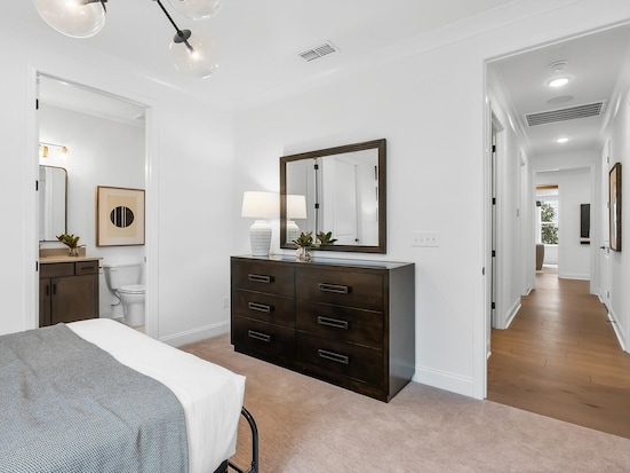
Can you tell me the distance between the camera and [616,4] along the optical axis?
204cm

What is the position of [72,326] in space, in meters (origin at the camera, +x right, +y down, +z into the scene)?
(-1.36, 0.51, 2.05)

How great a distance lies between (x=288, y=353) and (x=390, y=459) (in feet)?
4.25

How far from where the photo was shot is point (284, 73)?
11.1ft

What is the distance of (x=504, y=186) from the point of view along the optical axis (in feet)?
13.8

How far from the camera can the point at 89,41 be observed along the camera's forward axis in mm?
2846

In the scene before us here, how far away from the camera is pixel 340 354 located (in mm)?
2640

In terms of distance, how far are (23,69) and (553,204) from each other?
12.2 meters

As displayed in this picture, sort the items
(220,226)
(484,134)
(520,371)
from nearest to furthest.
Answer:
(484,134) → (520,371) → (220,226)

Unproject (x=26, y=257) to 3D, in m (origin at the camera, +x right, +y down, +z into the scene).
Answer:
(-2.08, 0.15, 2.64)

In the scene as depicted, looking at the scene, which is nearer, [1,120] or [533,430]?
[533,430]

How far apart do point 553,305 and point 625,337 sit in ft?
6.98

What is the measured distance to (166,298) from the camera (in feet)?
11.7

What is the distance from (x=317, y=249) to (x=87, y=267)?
2.55 meters

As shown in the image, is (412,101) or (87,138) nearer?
(412,101)

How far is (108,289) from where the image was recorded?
4.47 metres

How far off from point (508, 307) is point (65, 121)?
5721 mm

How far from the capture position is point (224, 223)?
4089mm

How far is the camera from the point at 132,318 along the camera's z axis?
14.0ft

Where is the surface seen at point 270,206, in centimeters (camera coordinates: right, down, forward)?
(-43, -29, 350)

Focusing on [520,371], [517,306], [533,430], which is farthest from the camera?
[517,306]

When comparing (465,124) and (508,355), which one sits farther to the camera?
(508,355)

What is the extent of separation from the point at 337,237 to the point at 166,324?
188 centimetres
